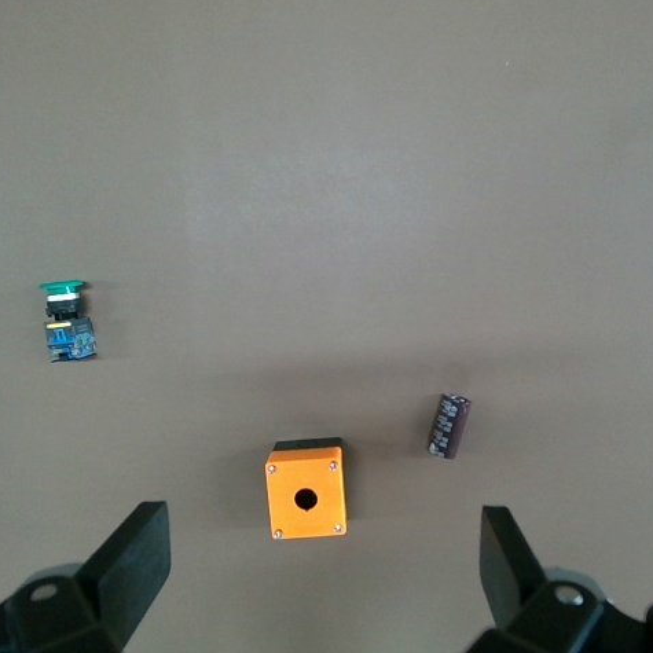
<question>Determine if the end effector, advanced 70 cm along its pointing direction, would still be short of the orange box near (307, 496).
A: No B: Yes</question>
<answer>A</answer>
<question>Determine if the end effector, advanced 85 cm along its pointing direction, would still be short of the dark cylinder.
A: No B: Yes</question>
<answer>A</answer>
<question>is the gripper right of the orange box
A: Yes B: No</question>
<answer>A</answer>
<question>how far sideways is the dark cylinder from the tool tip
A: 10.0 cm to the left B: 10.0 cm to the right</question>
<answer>B</answer>
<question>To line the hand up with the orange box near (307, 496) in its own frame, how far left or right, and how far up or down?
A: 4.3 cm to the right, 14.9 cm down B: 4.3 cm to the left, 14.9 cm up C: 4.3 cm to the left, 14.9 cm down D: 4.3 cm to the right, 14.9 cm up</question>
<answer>C</answer>
